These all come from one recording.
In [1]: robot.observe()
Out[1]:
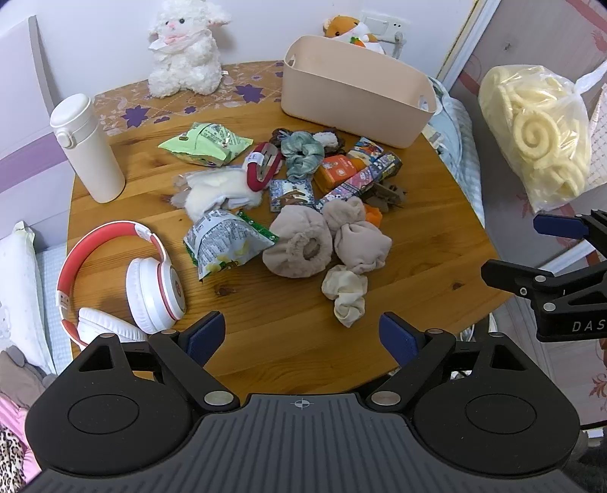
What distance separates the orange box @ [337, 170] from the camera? 15.9 in
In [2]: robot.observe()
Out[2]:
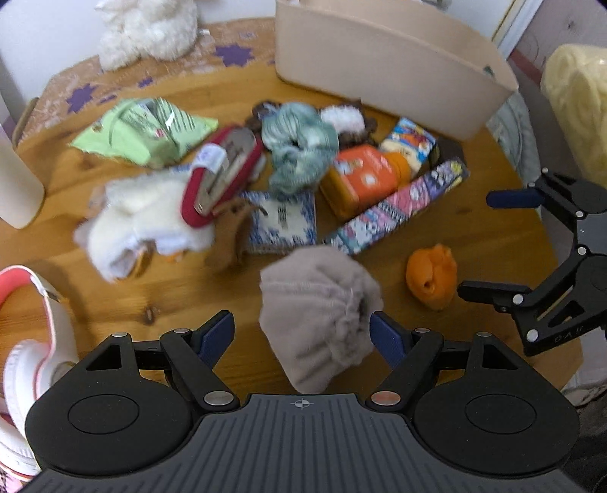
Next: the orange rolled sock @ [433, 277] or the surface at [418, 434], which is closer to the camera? the surface at [418, 434]
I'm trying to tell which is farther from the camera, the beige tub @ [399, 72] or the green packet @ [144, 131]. the beige tub
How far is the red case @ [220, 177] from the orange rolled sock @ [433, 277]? 7.4 in
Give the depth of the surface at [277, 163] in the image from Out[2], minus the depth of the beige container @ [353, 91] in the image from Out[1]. -6.2 in
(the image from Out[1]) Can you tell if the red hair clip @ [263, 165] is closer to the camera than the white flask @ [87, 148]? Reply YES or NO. NO
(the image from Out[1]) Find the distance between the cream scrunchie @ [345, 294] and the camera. 13.0 in
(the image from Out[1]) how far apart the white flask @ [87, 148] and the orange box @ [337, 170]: 13.6 in
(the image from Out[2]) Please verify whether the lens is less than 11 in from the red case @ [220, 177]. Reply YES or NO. YES
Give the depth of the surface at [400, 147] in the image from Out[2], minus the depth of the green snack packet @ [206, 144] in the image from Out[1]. -4.2 in
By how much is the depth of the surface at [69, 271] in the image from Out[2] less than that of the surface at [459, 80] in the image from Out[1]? 23.2 in
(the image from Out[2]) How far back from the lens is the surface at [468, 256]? 10.4 in
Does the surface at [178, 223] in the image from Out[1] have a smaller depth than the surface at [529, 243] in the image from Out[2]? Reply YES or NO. NO
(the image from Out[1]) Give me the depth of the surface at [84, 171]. 10.8 in
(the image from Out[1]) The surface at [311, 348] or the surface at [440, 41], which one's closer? the surface at [311, 348]
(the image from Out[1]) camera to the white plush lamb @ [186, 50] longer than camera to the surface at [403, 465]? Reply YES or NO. YES
